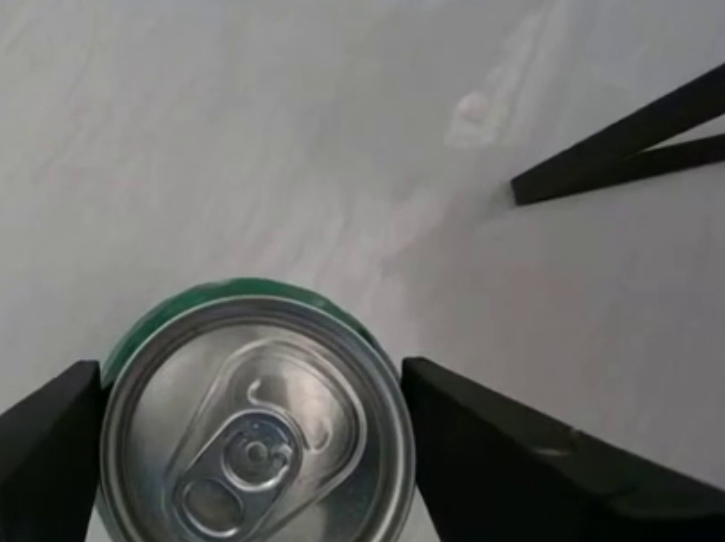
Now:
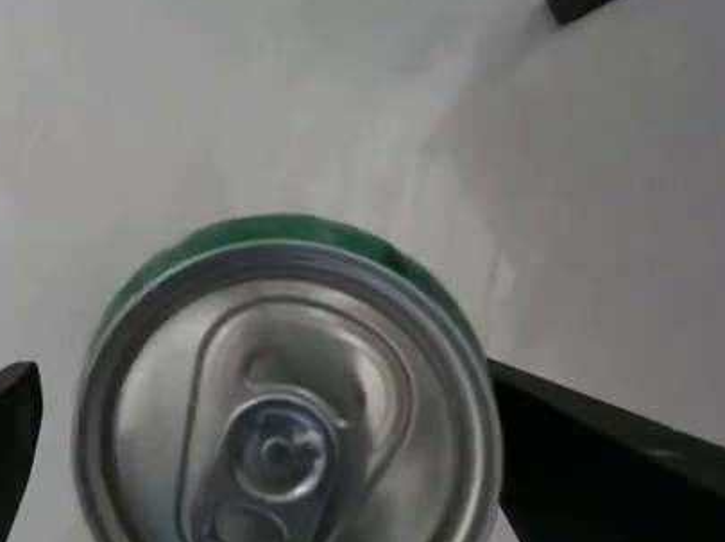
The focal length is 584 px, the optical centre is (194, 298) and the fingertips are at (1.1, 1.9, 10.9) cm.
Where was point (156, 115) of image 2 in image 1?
[175, 173]
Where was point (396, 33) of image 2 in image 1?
[389, 168]
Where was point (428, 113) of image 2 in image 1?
[398, 238]
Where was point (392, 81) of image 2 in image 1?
[375, 206]
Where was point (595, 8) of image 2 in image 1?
[549, 199]
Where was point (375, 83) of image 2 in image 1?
[361, 201]
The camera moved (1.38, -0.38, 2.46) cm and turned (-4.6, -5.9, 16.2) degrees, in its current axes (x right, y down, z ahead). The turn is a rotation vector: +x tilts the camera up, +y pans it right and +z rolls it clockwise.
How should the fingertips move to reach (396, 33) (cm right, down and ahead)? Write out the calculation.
Same point in image 1: (389, 168)
Lens distortion: small, but the parallax is too slight for a reliable depth
Depth by eye ≈ 19.3 cm
Right of the camera = (x − centre x) × depth ÷ focal length = (396 − 194) × 19.3 ÷ 584 = 6.7 cm
Down from the camera = (y − centre y) × depth ÷ focal length = (33 − 298) × 19.3 ÷ 584 = -8.8 cm
From the fingertips = (right, down, depth) − fingertips = (6.7, -8.8, 19.3) − (1.1, 1.9, 10.9) = (5.6, -10.7, 8.4) cm
Between the fingers? no
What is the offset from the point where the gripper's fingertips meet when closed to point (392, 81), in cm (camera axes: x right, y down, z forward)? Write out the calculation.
Same point in image 1: (375, 206)
Lens distortion: small, but the parallax is too slight for a reliable depth
Depth by eye ≈ 19.3 cm
Right of the camera = (x − centre x) × depth ÷ focal length = (392 − 194) × 19.3 ÷ 584 = 6.5 cm
Down from the camera = (y − centre y) × depth ÷ focal length = (81 − 298) × 19.3 ÷ 584 = -7.2 cm
From the fingertips = (right, down, depth) − fingertips = (6.5, -7.2, 19.3) − (1.1, 1.9, 10.9) = (5.4, -9.1, 8.4) cm
Between the fingers? no
